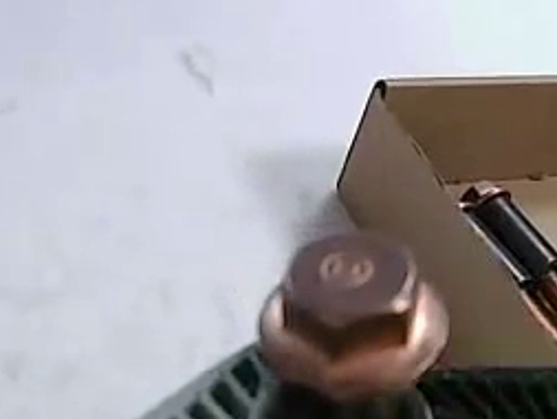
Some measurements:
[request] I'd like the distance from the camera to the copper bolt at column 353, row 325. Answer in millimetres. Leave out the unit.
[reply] 110
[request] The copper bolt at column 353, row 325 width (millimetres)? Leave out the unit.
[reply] 20
